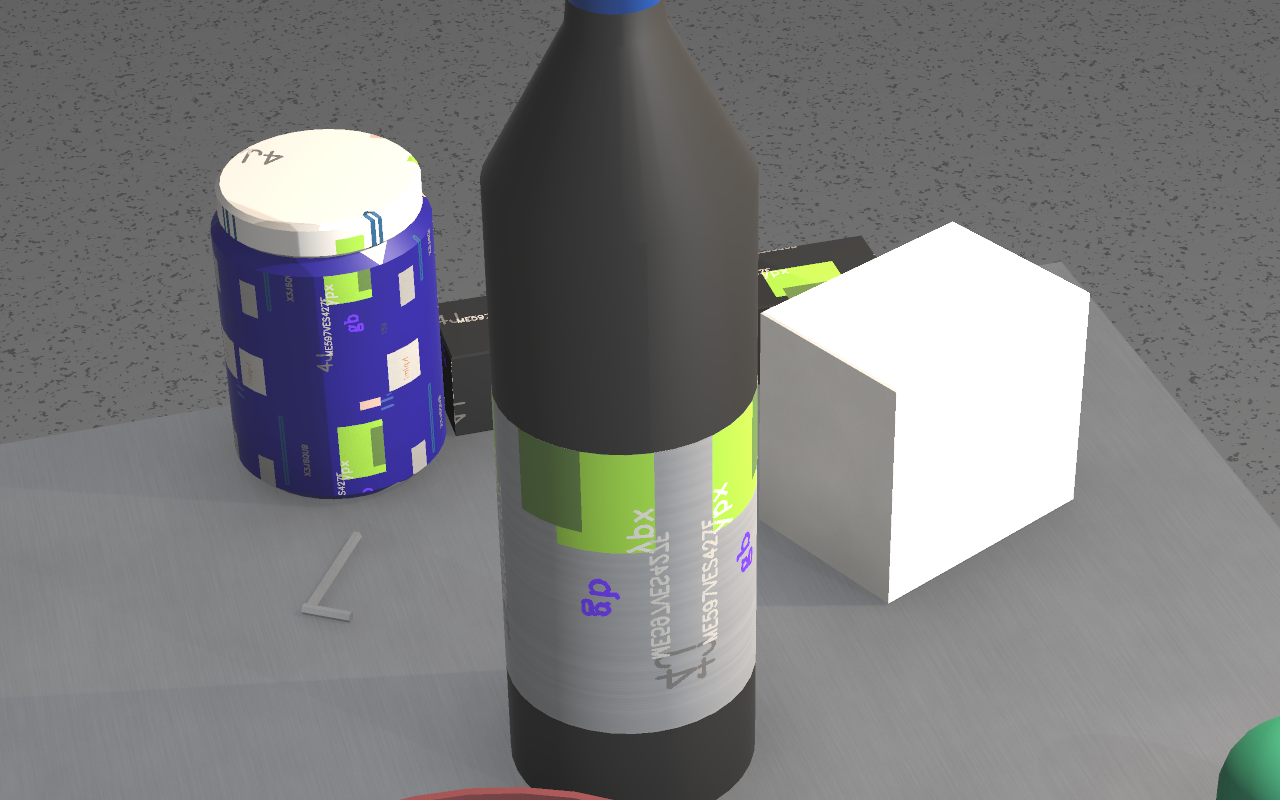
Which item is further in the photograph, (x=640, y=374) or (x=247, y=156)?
(x=247, y=156)

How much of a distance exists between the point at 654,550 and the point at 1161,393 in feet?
1.18

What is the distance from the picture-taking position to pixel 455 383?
1186 mm

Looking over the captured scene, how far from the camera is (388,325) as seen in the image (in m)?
1.12

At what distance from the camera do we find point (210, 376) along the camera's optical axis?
272.3cm

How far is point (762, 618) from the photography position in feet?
3.59

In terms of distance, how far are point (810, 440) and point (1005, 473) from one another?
0.259 feet

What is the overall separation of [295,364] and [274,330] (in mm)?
16

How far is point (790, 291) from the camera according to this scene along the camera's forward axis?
1.22m

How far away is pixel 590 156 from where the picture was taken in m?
0.87

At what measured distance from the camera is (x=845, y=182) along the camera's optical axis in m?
3.01

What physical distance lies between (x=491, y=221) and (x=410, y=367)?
25.2 cm

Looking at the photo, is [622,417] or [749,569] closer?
[622,417]

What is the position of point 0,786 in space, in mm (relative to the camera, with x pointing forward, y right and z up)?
(1022, -227, -137)

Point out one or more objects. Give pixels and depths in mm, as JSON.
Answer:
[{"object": "jar", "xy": [329, 312], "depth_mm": 1109}, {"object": "hex key", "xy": [325, 584], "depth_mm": 1111}]

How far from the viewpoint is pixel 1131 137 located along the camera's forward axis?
3084 millimetres

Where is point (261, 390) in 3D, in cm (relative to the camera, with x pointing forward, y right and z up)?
(113.8, -14.9, 0.4)

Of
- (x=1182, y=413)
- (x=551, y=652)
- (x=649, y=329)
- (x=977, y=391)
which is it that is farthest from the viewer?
(x=1182, y=413)
